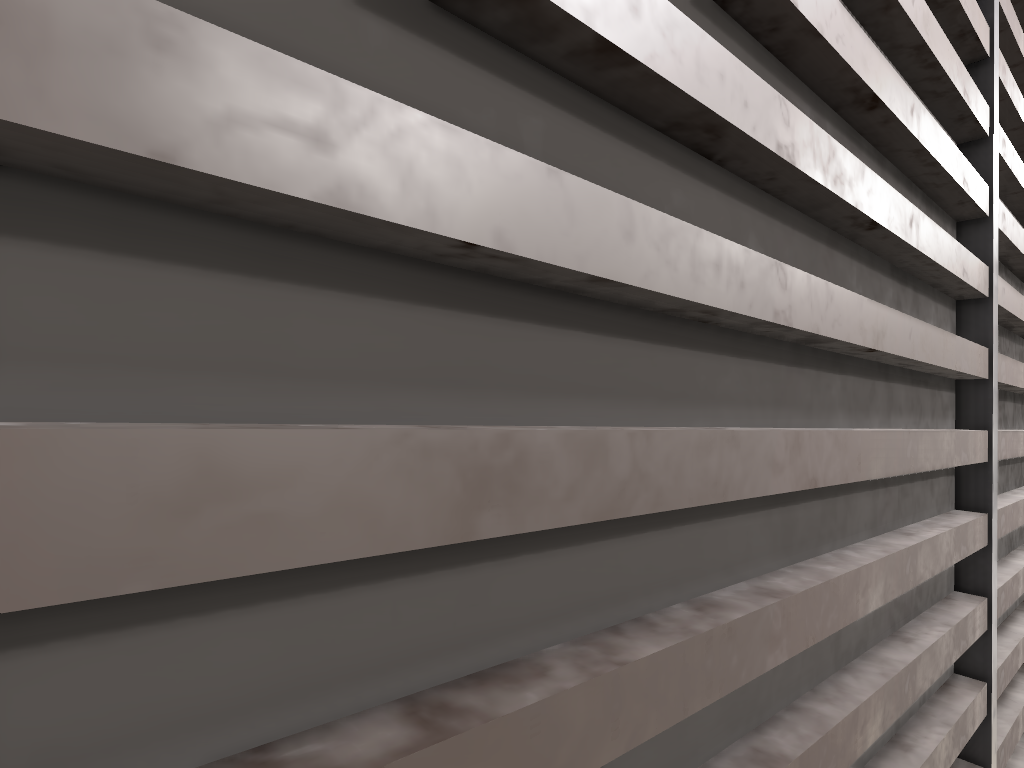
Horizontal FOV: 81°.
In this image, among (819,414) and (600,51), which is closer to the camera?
(600,51)

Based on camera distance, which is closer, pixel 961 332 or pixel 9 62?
pixel 9 62

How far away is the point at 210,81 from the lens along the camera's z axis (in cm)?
15.7

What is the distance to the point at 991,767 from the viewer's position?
2.470 feet

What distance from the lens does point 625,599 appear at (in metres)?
0.33

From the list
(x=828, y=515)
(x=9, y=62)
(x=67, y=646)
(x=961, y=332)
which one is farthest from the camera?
(x=961, y=332)

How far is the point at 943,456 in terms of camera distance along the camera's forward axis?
0.63 meters

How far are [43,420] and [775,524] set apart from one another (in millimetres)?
445

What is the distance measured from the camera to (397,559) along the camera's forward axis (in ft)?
0.77

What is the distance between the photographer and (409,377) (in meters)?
0.24

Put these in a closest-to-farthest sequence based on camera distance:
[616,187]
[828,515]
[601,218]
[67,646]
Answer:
[67,646]
[601,218]
[616,187]
[828,515]

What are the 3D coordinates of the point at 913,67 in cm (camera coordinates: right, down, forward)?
(43.3, -34.1, 64.1)

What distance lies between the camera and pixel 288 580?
8.09 inches

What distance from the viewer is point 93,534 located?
0.14 meters

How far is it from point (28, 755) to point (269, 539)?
8.3 cm

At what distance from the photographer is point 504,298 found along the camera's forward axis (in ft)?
0.89

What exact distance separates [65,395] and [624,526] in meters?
0.26

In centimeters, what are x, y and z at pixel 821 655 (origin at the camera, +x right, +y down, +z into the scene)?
(26.2, 23.0, 50.4)

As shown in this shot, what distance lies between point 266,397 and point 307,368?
17 millimetres

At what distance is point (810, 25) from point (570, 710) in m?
0.46

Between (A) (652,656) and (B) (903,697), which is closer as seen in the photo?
(A) (652,656)

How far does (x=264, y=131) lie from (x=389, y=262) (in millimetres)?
73

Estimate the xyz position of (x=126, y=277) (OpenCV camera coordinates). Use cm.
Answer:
(-11.3, -3.1, 17.4)
